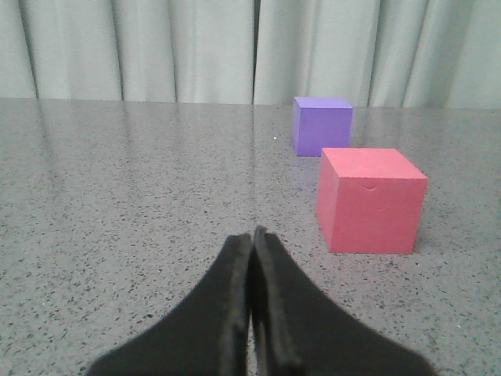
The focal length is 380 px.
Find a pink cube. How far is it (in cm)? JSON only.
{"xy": [371, 188], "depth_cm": 26.0}
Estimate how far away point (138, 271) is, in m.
0.26
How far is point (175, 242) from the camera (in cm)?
28.8
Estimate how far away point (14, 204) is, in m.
0.34
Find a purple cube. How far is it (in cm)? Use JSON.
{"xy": [322, 117], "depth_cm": 44.6}
